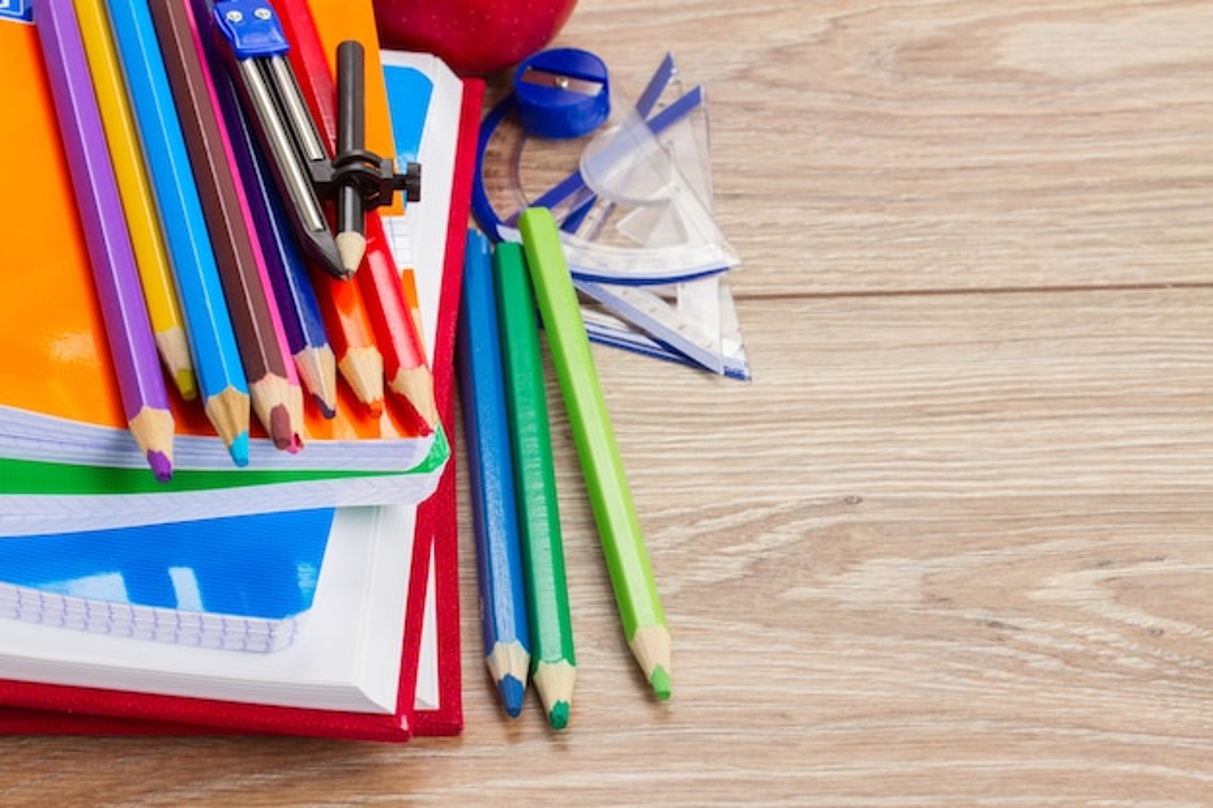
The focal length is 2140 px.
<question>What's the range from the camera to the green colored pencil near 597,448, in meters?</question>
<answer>Around 0.584 m.</answer>
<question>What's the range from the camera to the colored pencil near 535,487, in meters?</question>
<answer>Around 0.575 m.</answer>
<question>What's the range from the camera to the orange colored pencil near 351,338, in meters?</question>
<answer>Around 0.504 m.</answer>
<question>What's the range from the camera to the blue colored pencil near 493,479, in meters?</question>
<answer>Around 0.575 m.</answer>
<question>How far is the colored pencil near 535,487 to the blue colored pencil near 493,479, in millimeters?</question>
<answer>Around 12 mm.</answer>
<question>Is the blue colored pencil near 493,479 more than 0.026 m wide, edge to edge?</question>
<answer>No.</answer>
